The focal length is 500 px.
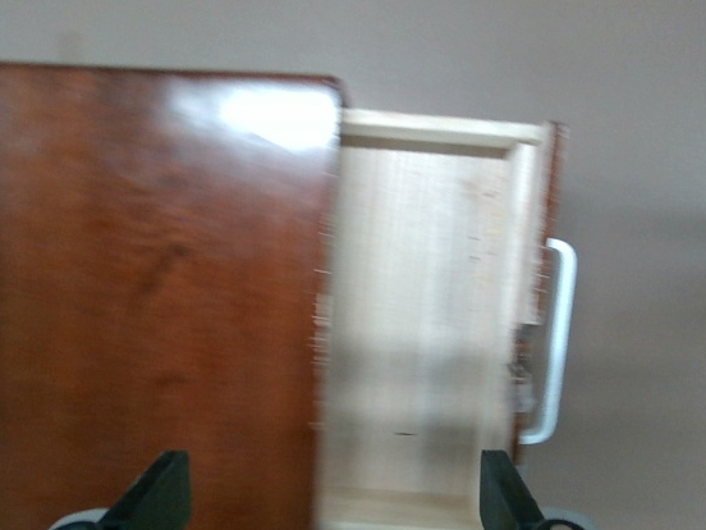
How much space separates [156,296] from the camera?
33.7 cm

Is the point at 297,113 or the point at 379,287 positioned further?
the point at 379,287

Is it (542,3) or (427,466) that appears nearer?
(427,466)

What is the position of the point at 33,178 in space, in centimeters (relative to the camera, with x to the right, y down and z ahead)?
(-21.3, -5.8, 33.7)

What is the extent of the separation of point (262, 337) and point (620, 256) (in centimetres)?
38.8

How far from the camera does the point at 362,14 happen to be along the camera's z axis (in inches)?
20.14

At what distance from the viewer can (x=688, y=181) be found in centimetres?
49.9

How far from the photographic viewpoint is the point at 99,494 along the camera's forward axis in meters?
0.355

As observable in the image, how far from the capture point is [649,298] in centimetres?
51.1

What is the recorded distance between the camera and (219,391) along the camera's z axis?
13.39 inches

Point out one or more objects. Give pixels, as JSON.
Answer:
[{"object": "handle", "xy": [555, 345]}]

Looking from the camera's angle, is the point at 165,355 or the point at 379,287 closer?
the point at 165,355

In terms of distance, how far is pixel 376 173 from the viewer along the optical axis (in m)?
0.405

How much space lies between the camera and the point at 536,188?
0.356m

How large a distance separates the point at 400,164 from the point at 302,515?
10.80 inches

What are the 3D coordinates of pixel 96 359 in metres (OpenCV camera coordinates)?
(-0.178, 0.065, 0.345)

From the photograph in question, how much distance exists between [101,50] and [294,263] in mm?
385

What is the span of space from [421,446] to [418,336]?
0.098 m
